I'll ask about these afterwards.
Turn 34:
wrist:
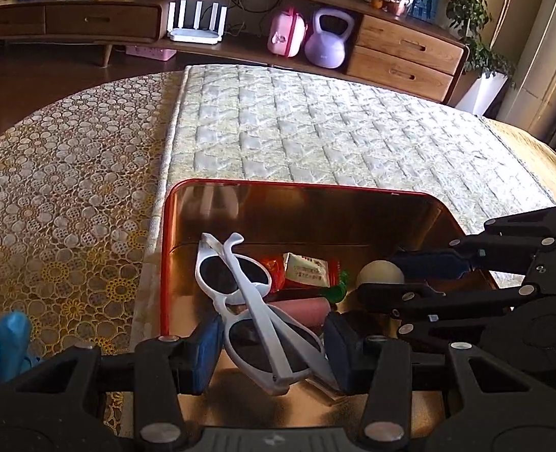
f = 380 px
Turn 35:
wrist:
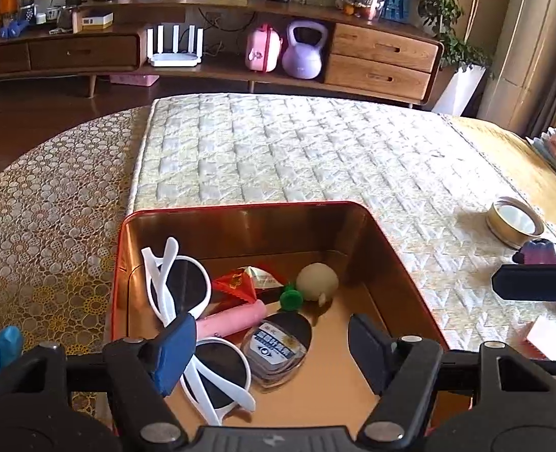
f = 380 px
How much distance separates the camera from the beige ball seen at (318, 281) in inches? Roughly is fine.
11 inches

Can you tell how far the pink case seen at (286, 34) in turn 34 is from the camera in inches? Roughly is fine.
58 inches

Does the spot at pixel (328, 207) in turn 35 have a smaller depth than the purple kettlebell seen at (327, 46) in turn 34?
Yep

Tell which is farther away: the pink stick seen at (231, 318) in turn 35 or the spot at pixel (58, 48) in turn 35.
The spot at pixel (58, 48) in turn 35

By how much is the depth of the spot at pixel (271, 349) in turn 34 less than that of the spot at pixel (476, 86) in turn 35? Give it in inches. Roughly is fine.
60 inches

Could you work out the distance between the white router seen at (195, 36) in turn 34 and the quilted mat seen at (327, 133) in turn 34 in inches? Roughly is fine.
55 inches

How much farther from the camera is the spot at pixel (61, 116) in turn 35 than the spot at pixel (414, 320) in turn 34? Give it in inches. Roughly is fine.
51 inches

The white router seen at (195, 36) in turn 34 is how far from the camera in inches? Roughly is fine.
60 inches

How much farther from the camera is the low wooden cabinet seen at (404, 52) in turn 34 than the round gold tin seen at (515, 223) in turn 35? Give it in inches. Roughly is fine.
43 inches

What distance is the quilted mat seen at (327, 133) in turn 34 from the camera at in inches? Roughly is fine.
16 inches

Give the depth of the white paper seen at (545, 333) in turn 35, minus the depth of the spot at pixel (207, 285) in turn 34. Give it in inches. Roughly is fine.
4 inches

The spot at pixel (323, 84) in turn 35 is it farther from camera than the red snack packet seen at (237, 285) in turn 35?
Yep

